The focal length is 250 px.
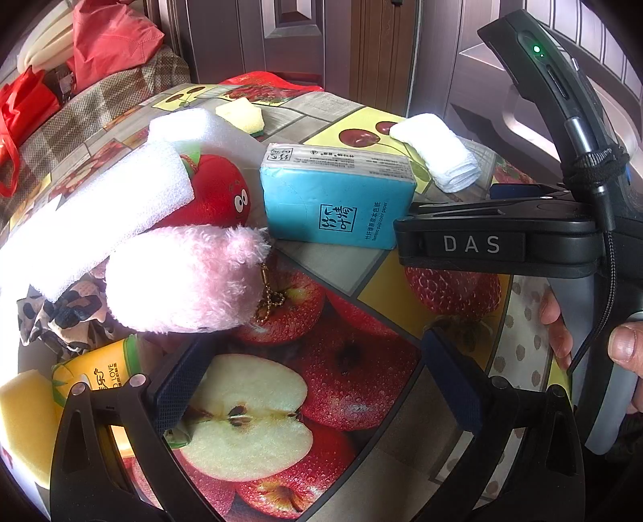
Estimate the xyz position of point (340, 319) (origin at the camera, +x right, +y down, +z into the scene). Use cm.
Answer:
(1.1, 2.8, 11.8)

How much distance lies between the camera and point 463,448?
2.98 inches

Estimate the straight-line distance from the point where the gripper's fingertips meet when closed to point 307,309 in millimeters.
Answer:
16

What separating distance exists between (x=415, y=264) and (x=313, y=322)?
55 mm

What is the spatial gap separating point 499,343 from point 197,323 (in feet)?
0.487

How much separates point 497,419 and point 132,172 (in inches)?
6.41

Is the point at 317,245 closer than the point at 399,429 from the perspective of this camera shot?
No

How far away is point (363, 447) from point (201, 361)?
7.9 cm

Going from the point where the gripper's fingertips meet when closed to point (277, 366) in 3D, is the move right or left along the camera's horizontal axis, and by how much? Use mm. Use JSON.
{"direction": "left", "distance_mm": 18}

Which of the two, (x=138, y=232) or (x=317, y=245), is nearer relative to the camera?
(x=138, y=232)

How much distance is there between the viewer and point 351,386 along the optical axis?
0.326 feet

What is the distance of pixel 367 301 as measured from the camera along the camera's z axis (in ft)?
0.405

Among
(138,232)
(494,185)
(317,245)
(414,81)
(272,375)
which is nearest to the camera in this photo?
(138,232)

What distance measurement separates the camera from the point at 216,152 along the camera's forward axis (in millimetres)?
131

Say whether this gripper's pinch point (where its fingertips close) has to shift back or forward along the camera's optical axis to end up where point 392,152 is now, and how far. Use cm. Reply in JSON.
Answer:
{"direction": "forward", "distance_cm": 7.0}

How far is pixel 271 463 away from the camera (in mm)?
78

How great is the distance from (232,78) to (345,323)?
83.7cm

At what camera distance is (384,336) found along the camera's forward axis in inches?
4.44

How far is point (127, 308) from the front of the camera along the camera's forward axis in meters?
0.073

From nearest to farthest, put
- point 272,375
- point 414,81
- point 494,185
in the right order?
point 272,375 → point 494,185 → point 414,81

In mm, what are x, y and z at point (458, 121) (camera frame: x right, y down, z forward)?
(296, -298, 398)

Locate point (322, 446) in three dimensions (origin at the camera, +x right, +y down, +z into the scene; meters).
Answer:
(0.002, 0.078, 0.083)

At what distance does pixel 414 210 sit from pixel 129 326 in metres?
0.148

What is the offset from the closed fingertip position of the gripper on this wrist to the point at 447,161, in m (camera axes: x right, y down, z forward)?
(0.099, -0.112, 0.028)

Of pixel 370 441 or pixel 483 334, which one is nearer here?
pixel 370 441

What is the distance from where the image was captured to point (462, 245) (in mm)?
79

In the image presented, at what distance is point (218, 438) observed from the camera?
0.270 ft
